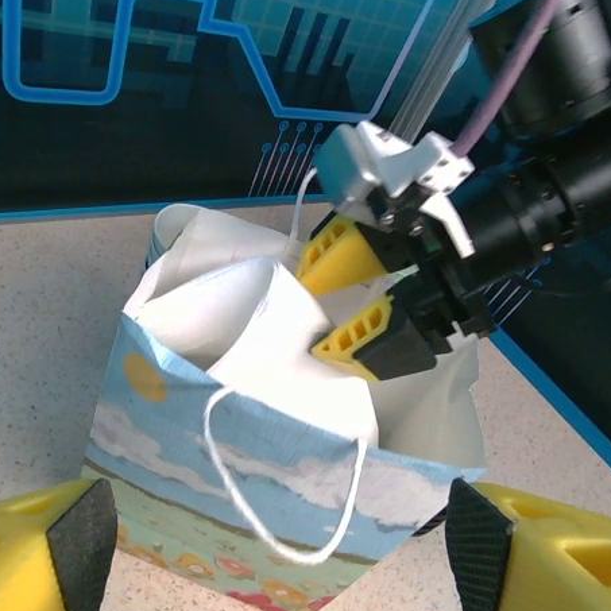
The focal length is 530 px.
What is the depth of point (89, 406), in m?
0.51
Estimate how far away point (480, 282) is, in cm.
28.1
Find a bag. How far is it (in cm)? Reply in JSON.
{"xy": [234, 487], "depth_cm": 29.1}
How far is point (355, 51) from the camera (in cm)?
79.4
